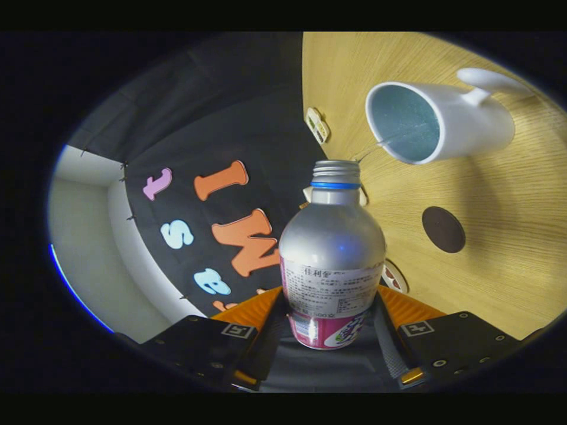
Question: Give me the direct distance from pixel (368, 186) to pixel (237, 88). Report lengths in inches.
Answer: approx 28.9 inches

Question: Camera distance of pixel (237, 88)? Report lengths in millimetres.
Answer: 665 millimetres.

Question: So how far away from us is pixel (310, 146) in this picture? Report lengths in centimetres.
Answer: Pixel (310, 146) sits about 78.9 centimetres away.

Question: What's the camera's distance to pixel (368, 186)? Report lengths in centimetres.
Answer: 45.9 centimetres, roughly.

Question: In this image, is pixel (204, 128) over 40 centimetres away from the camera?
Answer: Yes

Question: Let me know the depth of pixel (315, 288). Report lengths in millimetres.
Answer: Estimated at 95 millimetres.

